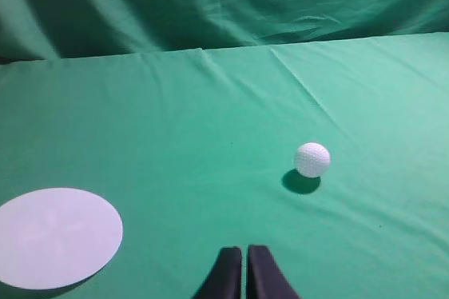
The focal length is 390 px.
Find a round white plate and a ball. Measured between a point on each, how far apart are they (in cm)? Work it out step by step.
Round white plate: at (50, 237), depth ≈ 33.2 cm
Ball: at (313, 156), depth ≈ 40.2 cm
Difference in the image plane ≈ 24.5 cm
Depth difference = 40.2 - 33.2 = 7.0 cm
Distance = √(difference in the image plane² + depth difference²) = √(24.5² + 7.0²) = 25.5 cm
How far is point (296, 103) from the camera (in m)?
0.532
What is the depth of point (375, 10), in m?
0.703
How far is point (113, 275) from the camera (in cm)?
31.3
